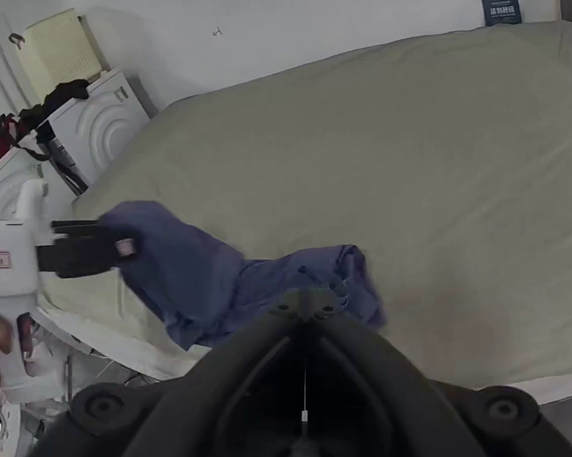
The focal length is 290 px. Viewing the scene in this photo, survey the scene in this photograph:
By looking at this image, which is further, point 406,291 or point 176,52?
point 176,52

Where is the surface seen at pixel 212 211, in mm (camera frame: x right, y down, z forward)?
(-148, -30, 572)

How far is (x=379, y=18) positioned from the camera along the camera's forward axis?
90.5 cm

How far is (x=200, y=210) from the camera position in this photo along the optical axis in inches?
23.27

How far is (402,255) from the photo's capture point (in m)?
0.36

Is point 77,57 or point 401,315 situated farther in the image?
point 77,57

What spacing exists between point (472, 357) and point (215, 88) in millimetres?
1520

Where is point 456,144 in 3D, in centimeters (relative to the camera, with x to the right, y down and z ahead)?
(30.0, -13.7, 43.3)

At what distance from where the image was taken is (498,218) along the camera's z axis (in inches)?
12.59

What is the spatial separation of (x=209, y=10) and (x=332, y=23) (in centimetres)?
58.1

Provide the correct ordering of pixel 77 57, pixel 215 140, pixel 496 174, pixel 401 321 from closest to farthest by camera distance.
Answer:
pixel 401 321, pixel 496 174, pixel 215 140, pixel 77 57

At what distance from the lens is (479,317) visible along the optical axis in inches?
10.48

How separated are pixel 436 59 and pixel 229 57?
0.97 meters

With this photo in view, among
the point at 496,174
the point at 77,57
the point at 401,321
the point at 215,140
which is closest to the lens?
the point at 401,321

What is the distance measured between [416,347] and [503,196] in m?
0.25

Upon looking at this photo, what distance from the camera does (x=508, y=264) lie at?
281 millimetres

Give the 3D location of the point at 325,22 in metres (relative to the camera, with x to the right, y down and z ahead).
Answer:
(0.157, -0.846, 0.976)

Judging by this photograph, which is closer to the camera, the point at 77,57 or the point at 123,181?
the point at 123,181

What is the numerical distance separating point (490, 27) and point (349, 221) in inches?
41.25

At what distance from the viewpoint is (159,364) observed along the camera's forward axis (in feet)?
1.32

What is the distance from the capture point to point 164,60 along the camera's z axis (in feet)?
4.22

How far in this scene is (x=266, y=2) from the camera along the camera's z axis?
0.96 m

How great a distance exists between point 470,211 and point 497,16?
1088mm
